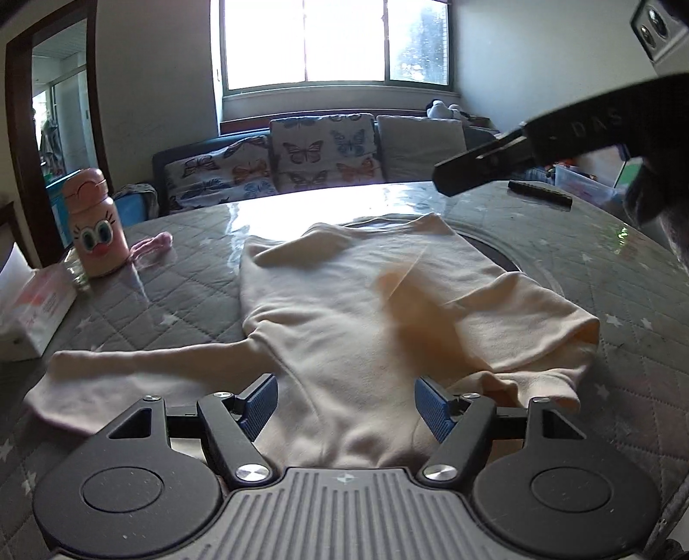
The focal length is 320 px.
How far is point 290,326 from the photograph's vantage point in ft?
0.863

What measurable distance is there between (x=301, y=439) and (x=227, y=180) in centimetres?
168.3

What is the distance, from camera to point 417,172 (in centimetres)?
187.5

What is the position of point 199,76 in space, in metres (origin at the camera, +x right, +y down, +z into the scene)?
(-0.891, -1.274, 1.549)

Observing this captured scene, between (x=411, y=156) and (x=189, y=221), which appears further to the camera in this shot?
(x=411, y=156)

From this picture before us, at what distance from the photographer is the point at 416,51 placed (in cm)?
241.4

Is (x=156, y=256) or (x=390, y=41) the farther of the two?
(x=390, y=41)

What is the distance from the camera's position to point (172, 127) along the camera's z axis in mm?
1637

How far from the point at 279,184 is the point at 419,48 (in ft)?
6.813

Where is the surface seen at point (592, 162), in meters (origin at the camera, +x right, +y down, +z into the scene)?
(1.493, -0.748, 1.423)

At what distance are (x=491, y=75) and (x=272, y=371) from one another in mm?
2889

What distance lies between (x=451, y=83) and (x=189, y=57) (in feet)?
7.663

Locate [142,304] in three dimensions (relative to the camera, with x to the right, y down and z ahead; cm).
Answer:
(-22.8, 2.3, 31.0)

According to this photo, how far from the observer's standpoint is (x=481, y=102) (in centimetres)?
232.3

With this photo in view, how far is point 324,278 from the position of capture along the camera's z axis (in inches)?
13.39

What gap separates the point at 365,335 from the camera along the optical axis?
25.8 cm

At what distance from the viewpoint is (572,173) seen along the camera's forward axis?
4.555ft

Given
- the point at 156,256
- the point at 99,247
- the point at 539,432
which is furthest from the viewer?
the point at 156,256

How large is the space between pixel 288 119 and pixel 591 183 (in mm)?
1726

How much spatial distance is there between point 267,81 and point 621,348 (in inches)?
113.01

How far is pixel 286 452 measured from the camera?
159 millimetres

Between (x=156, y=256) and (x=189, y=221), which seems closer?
(x=156, y=256)

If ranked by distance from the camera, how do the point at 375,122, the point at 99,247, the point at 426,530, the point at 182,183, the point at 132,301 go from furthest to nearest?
the point at 375,122
the point at 182,183
the point at 99,247
the point at 132,301
the point at 426,530
